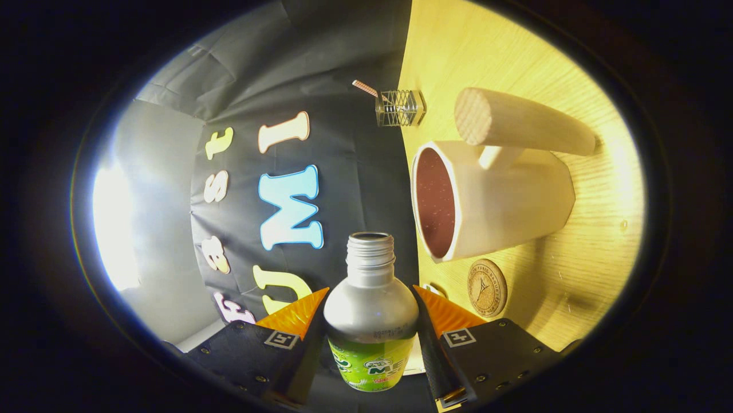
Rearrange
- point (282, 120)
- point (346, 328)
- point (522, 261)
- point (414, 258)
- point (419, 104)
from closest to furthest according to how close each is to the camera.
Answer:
point (346, 328) < point (522, 261) < point (419, 104) < point (414, 258) < point (282, 120)

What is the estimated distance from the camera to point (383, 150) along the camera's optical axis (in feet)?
2.049

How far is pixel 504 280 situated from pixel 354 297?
0.145 meters

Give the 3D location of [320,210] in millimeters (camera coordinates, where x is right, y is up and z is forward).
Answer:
(-180, 12, 639)

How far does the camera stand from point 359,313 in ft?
0.294

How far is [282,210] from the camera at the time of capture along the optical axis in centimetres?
65.2

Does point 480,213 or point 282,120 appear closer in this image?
point 480,213

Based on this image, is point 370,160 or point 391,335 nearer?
point 391,335

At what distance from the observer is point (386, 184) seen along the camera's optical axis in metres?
0.620

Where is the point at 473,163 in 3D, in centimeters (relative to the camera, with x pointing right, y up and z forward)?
(4.1, 2.4, 6.6)

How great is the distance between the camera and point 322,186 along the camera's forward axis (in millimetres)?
641

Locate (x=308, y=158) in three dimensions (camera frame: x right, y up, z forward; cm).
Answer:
(-23.7, 23.8, 65.2)

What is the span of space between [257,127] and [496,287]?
41.21 inches

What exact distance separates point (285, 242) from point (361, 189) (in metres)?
0.365

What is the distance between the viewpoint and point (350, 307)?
9.3 centimetres

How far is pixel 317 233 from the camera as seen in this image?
634 mm

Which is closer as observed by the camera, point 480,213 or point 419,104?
point 480,213

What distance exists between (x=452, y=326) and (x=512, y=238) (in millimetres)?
62

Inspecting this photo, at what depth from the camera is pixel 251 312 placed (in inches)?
26.64

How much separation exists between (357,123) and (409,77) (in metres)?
0.331

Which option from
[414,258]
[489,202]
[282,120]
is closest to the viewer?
[489,202]

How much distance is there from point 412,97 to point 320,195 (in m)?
0.470

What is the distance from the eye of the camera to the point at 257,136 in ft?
2.267
